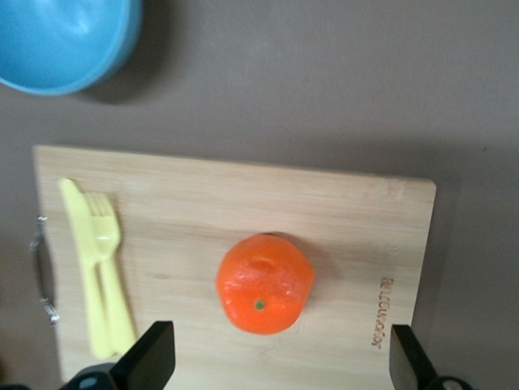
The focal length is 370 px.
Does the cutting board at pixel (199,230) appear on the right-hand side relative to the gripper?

no

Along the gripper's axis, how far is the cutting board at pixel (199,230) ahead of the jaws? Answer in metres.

0.151

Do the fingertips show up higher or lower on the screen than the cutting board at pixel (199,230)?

lower

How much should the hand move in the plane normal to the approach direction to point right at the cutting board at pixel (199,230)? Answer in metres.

0.081 left; 0.028 up

